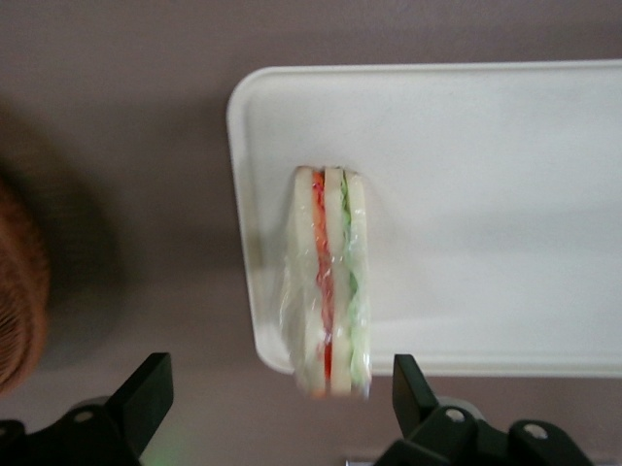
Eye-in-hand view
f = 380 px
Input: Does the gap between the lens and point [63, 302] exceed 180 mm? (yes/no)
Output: yes
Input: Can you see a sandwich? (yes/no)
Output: yes
